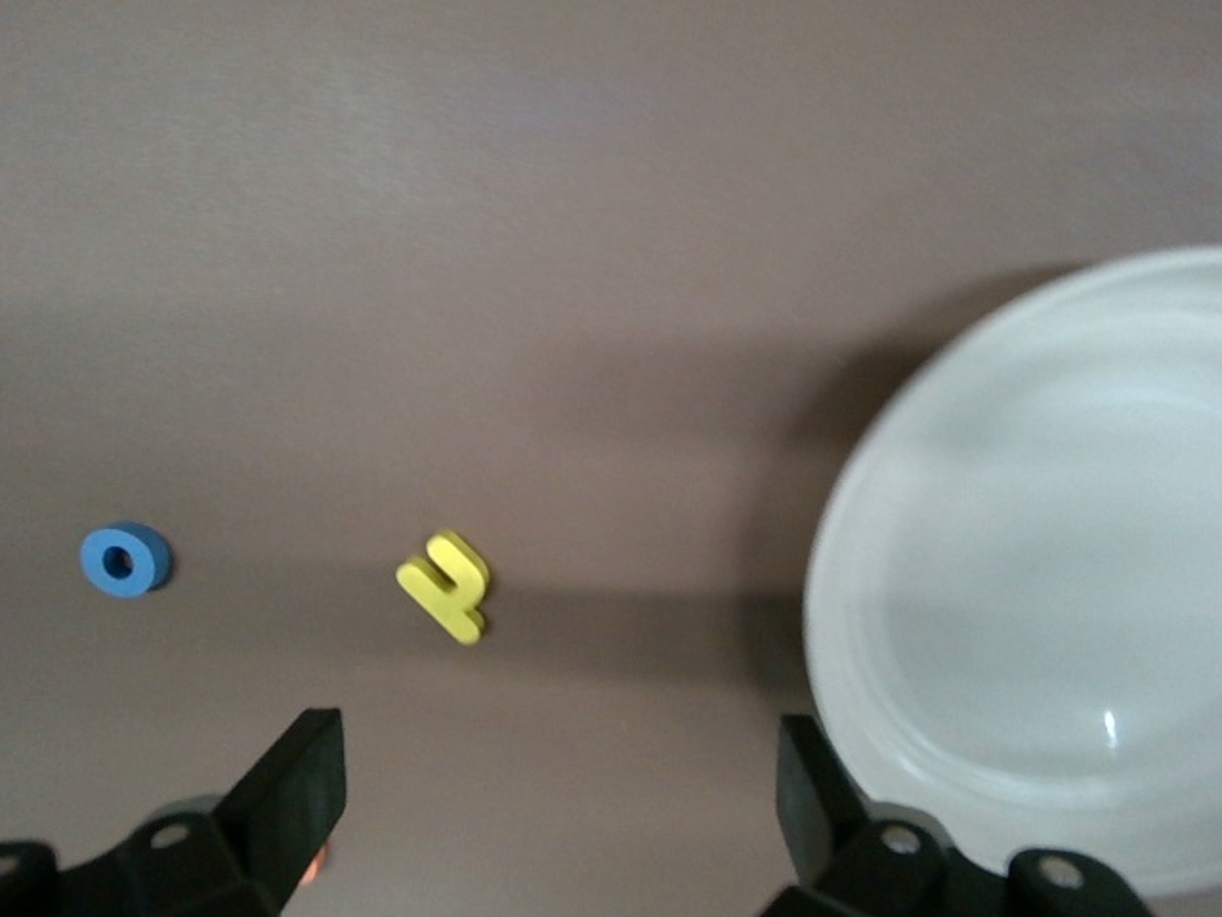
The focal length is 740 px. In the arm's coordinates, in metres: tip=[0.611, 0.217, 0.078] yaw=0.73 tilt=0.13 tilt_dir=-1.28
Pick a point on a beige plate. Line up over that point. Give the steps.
Beige plate: at (1032, 572)
Where the gripper would land: (593, 586)
Error right in the picture ≈ 0.137 m
Error up in the picture ≈ 0.009 m
Picture right, in the arm's axes = (cos(yaw), sin(yaw)) = (cos(0.73), sin(0.73)) = (0.745, 0.667)
Picture up, in the arm's axes = (-sin(yaw), cos(yaw)) = (-0.667, 0.745)
Move = error right × picture right + error up × picture up = 0.137 × (0.745, 0.667) + 0.009 × (-0.667, 0.745) = (0.096, 0.098) m
Target = tip + move = (0.611, 0.217) + (0.096, 0.098) = (0.707, 0.315) m
Length of the move = √(0.096² + 0.098²) = 0.137 m
Lined up before the move (within 0.02 m)? 0.137 ≥ 0.02, so no
